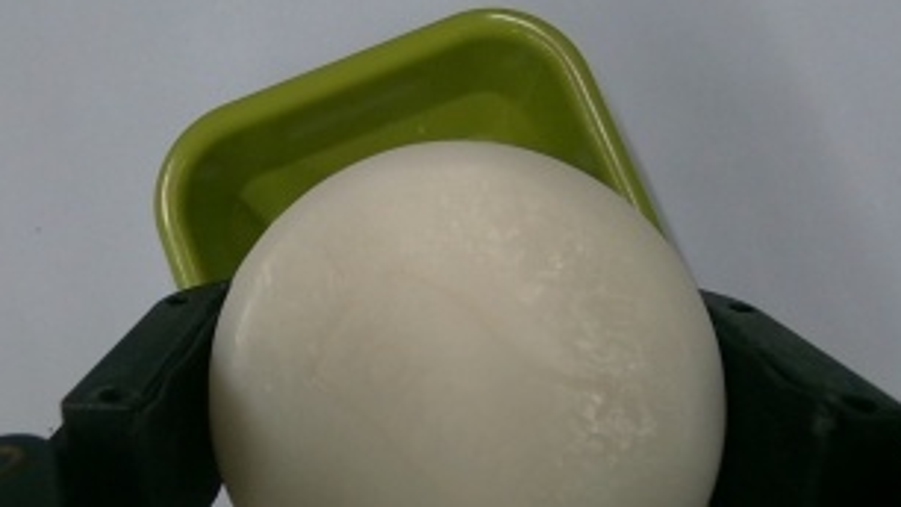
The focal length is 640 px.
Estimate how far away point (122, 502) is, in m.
0.066
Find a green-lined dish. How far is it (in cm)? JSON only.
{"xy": [484, 78], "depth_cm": 13.8}
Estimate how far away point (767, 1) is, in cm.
16.0
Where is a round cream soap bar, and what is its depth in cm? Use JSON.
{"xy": [469, 381], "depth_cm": 7.0}
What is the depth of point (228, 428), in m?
0.076
